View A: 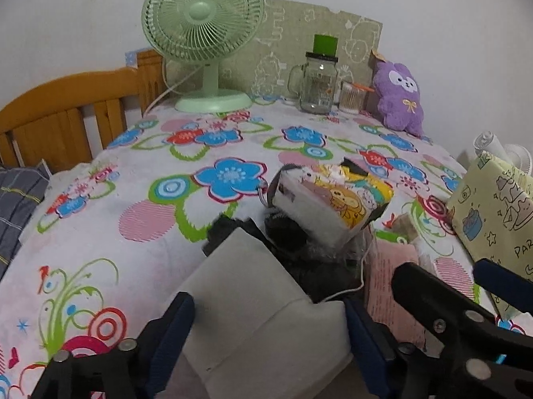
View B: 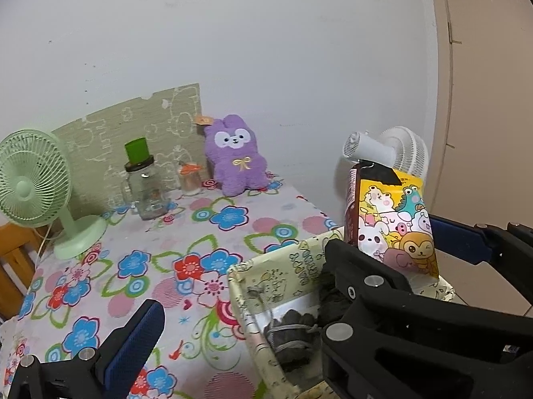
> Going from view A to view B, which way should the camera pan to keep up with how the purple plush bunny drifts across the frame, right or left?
Left
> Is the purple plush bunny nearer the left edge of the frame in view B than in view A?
Yes
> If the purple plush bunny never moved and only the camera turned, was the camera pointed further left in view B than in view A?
No
